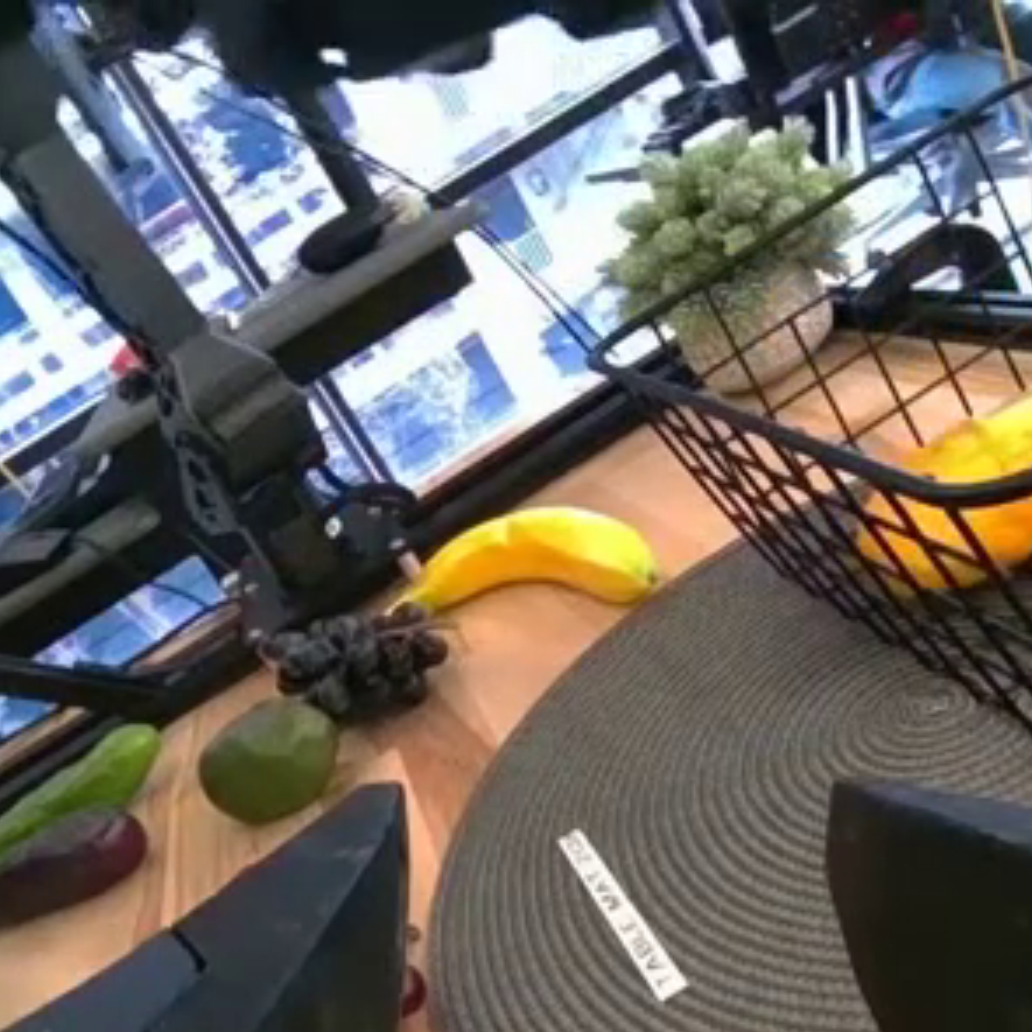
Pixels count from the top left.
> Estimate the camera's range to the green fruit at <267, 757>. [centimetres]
53.3 centimetres.
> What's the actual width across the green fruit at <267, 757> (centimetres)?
6.5 centimetres.
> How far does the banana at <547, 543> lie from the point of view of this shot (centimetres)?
59.1 centimetres.
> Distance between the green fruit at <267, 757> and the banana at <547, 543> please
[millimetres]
178 millimetres.
